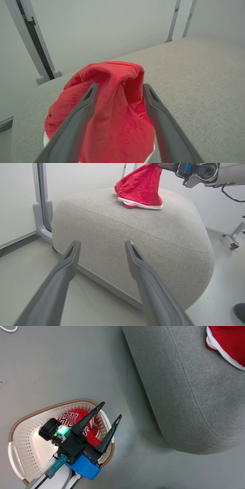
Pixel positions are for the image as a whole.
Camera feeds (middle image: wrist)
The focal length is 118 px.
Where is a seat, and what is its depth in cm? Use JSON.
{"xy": [145, 232], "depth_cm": 31.3}
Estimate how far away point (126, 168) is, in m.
1.380
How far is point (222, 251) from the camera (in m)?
1.005
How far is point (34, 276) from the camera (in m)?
0.518
